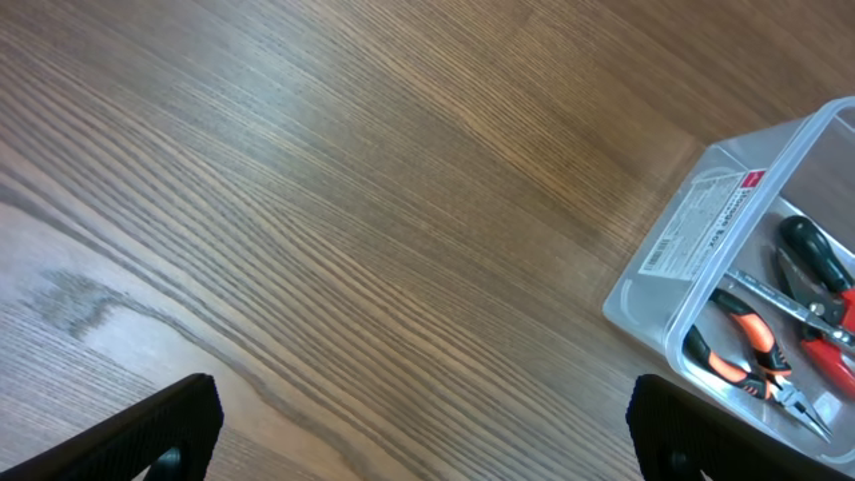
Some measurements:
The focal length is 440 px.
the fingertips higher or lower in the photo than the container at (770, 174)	lower
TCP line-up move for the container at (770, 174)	right by 7.4 in and up by 0.1 in
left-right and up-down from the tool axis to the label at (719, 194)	right by 7.3 in and down by 0.8 in
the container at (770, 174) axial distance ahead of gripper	6.1 in
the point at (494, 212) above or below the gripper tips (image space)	above
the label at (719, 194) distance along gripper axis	7.4 in
